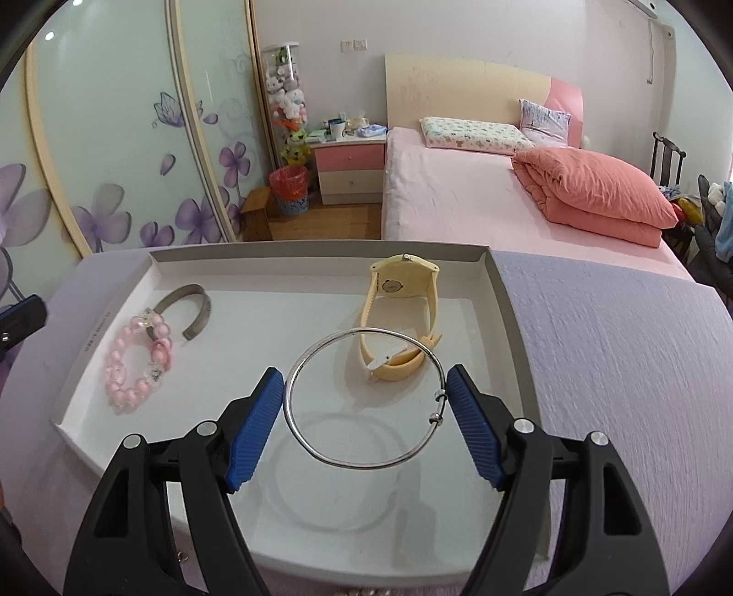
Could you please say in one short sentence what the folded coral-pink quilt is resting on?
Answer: The folded quilt is resting on the bed.
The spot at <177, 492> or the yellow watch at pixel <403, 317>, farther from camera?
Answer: The yellow watch at pixel <403, 317>.
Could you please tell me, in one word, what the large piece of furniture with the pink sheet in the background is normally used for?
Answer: Sleeping
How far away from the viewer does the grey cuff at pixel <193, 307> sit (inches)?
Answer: About 8.5 in.
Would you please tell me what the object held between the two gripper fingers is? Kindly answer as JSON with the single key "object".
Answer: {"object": "silver bangle"}
